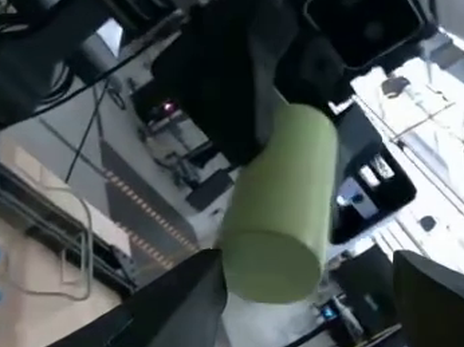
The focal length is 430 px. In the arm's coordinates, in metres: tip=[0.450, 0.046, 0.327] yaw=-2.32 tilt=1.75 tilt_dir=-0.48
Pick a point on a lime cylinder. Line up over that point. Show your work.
Lime cylinder: pixel (274, 235)
Going straight down, the gripper lands at: (309, 269)
Gap right in the image ≈ -0.013 m
Gap up in the image ≈ -0.001 m
Image right, in the arm's axes = (cos(yaw), sin(yaw)) = (cos(-2.32), sin(-2.32)) = (-0.681, -0.732)
Image up, in the arm's axes = (-sin(yaw), cos(yaw)) = (0.732, -0.681)
Move = gap right · image right + gap up · image up = -0.013 · (-0.681, -0.732) + (-0.001) · (0.732, -0.681) = (0.008, 0.010) m
New position = tip + move = (0.450, 0.046) + (0.008, 0.010) = (0.458, 0.056) m
Length of the move = √(0.008² + 0.010²) = 0.013 m
Lined up to begin with (within 0.02 m)? 0.013 < 0.02, so yes
